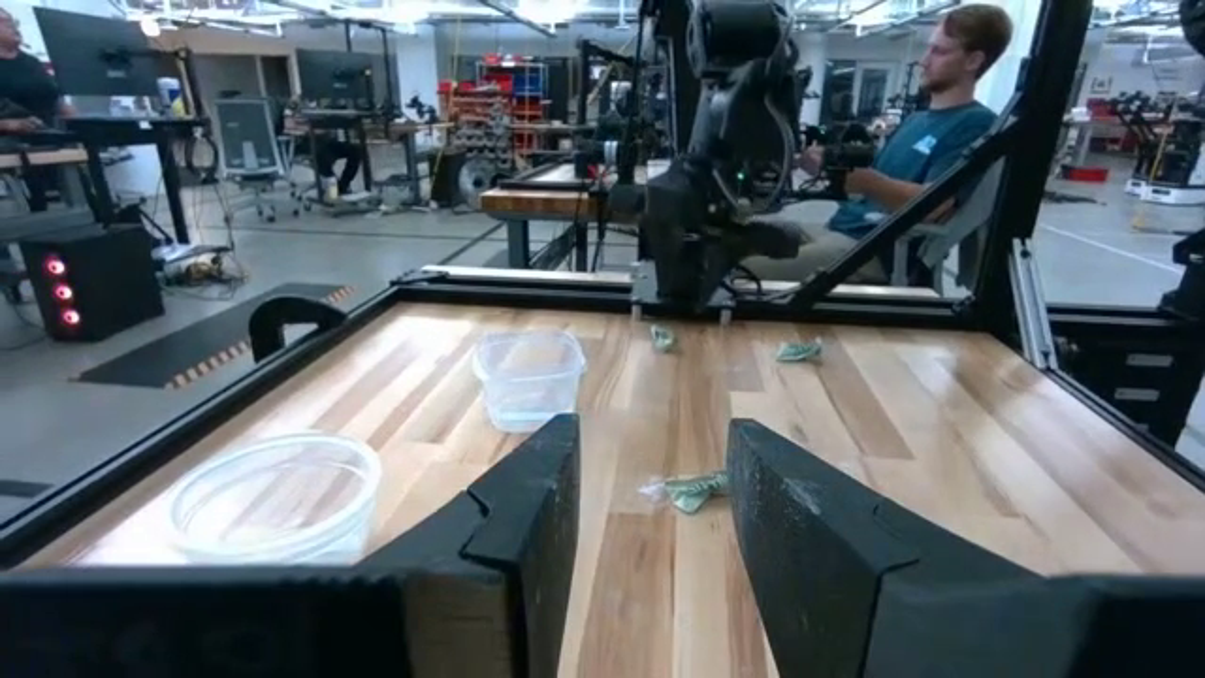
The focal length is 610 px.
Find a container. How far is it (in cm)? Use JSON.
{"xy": [516, 385], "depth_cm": 46.3}
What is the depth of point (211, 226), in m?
4.26
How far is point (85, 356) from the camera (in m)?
2.64
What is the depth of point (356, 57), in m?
4.51
